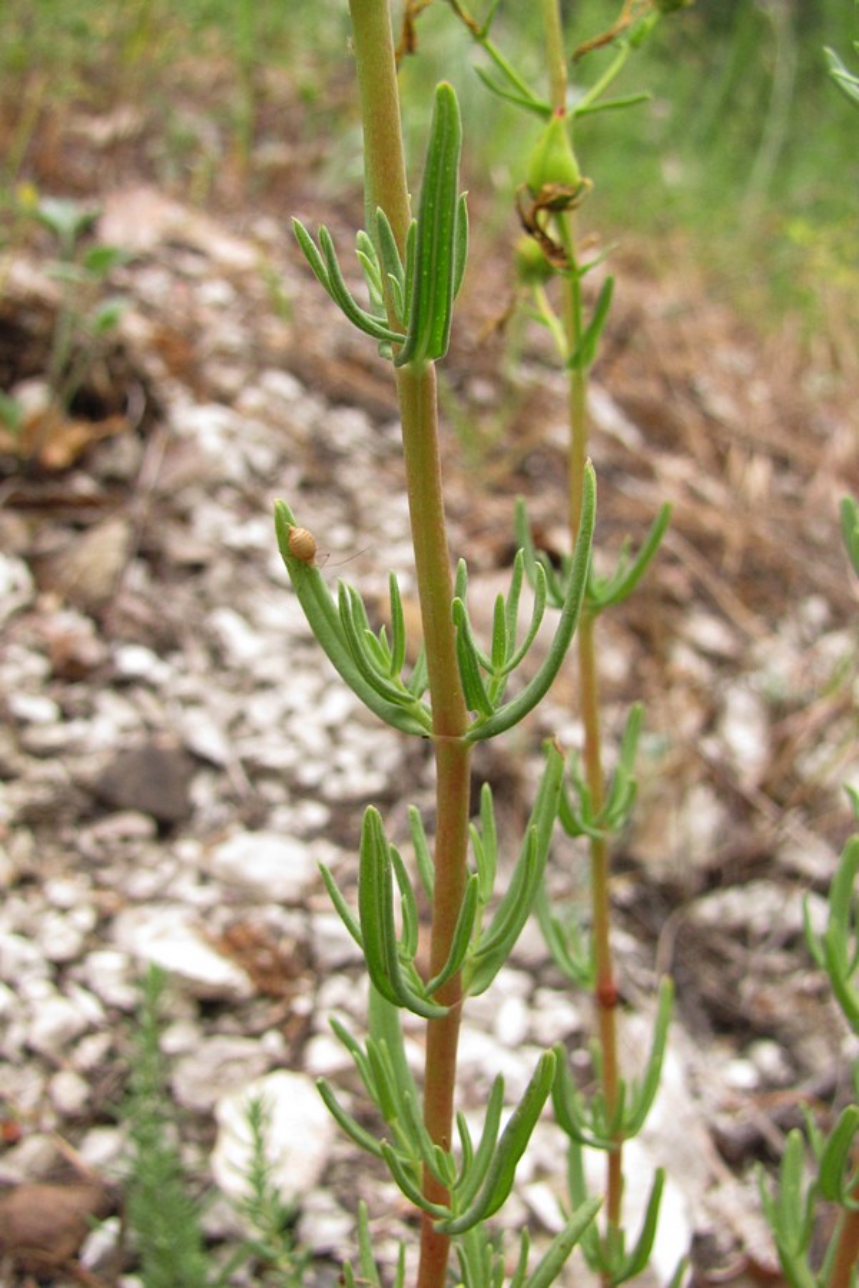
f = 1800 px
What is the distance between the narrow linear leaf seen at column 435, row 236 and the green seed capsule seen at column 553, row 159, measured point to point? Around 4.2 centimeters
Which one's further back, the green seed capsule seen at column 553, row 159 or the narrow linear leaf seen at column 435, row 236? The green seed capsule
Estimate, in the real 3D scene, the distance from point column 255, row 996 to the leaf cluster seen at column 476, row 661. Around 10.0 centimeters
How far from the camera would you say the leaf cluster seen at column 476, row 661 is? Around 13.1 centimeters
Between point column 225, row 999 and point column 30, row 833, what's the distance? Around 3.4 centimeters
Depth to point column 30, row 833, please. Around 22.8 centimeters
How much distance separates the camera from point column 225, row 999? Around 21.6 centimeters
